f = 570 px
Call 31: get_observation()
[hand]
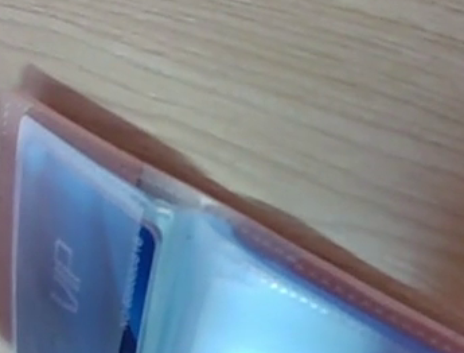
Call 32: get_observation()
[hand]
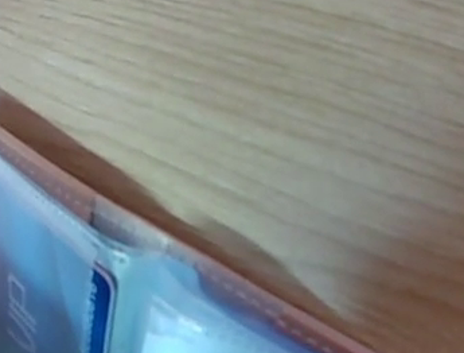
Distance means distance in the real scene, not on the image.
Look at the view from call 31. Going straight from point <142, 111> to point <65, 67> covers 3.3 cm.
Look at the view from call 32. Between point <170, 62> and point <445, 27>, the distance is 4.9 cm.
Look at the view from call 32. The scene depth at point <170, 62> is 10.1 cm.
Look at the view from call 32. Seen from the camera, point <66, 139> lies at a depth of 12.1 cm.
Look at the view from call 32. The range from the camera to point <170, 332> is 10.7 cm.
